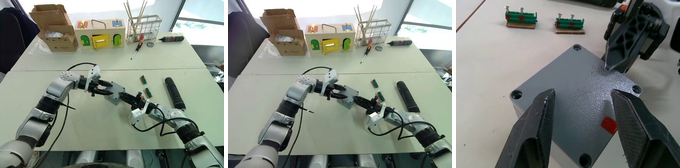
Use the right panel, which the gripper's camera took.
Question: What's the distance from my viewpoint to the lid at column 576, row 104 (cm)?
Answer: 10.2

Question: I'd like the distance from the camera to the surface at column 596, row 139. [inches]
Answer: 3.5

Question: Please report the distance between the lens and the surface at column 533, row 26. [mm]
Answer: 233

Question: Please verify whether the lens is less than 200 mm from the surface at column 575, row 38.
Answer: No

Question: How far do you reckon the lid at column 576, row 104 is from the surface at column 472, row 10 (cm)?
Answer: 25.4

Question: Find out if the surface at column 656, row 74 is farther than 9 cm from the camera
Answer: Yes

